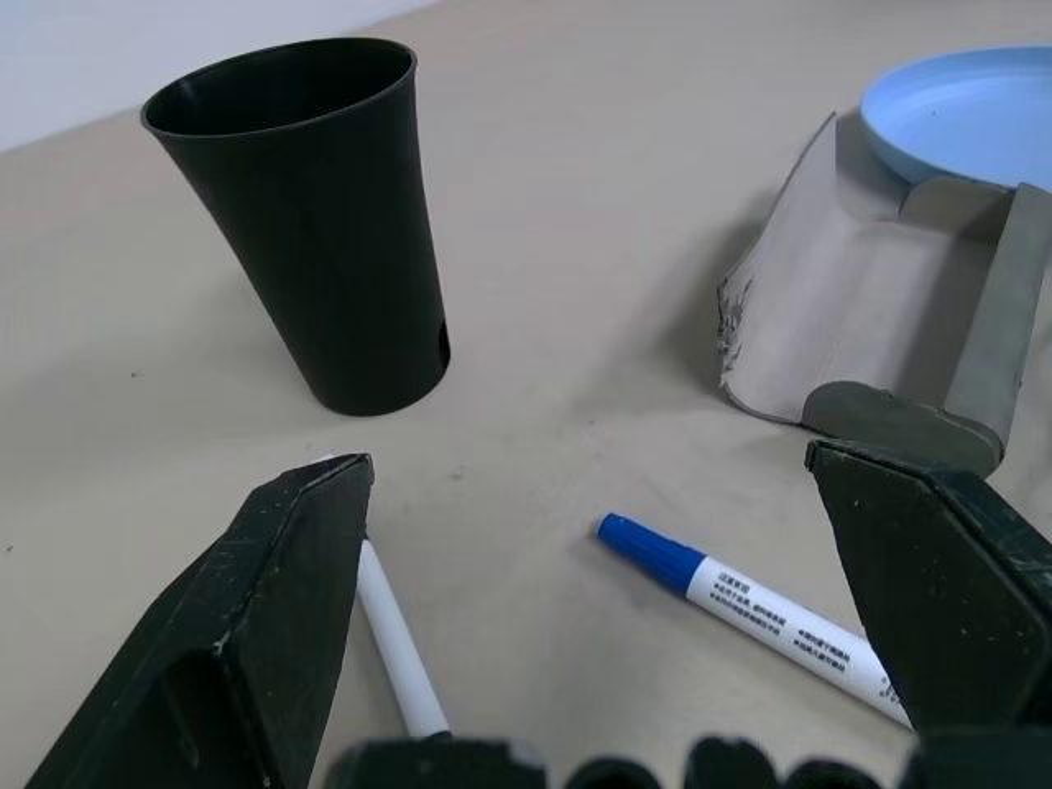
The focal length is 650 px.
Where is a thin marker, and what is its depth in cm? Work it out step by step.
Pixel: (812, 641)
Edge pixels: (749, 633), (773, 592)
Span in pixels = √((773 − 749)² + (633 − 592)²) = 48 px
Real span ≈ 1.1 cm
Distance from the camera = focal length × real span ÷ span in pixels = 650 × 1.1 ÷ 48 = 14.9 cm
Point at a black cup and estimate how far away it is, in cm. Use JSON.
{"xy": [290, 138], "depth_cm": 14.9}
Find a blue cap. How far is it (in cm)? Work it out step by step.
Pixel: (674, 562)
Edge pixels: (598, 527), (693, 574)
Span in pixels = √((693 − 598)² + (574 − 527)²) = 106 px
Real span ≈ 2.7 cm
Distance from the camera = focal length × real span ÷ span in pixels = 650 × 2.7 ÷ 106 = 16.6 cm
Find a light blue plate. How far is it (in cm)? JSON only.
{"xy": [959, 114], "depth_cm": 32.8}
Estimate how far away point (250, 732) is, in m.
0.062
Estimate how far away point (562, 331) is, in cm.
24.4
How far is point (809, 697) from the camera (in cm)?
14.4
